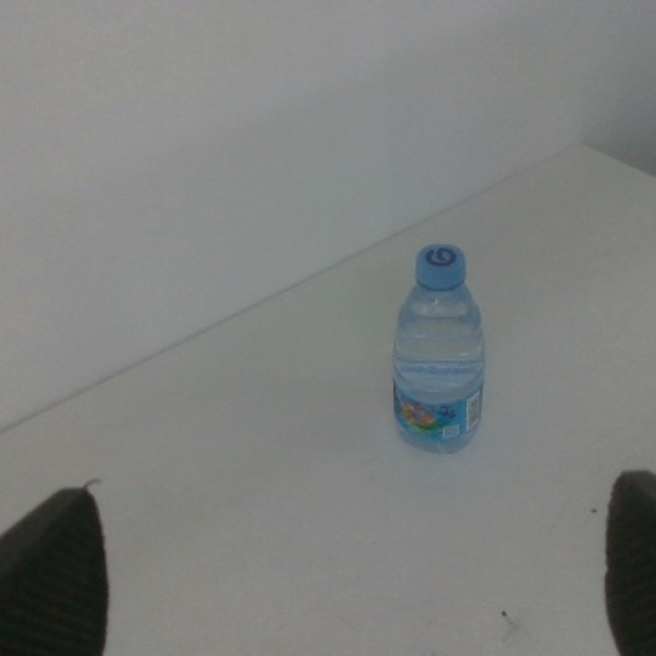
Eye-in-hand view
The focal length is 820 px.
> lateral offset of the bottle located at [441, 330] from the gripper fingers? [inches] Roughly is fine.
right: 3 in
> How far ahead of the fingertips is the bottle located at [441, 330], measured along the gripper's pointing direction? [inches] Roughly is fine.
15 in
